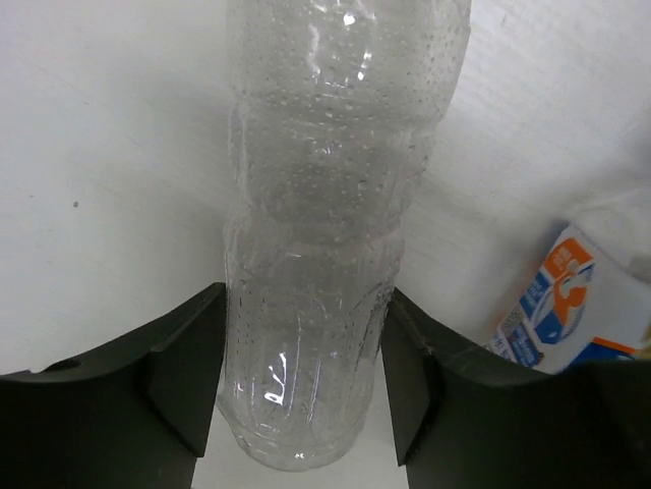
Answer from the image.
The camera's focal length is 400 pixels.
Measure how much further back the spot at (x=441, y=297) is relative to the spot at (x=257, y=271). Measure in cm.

Around 3.3 centimeters

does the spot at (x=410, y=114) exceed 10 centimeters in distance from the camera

Yes

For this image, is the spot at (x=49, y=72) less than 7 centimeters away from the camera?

No

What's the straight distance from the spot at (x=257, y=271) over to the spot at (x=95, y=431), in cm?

Around 9.1 centimeters

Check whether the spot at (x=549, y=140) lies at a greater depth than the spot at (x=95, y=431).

Yes

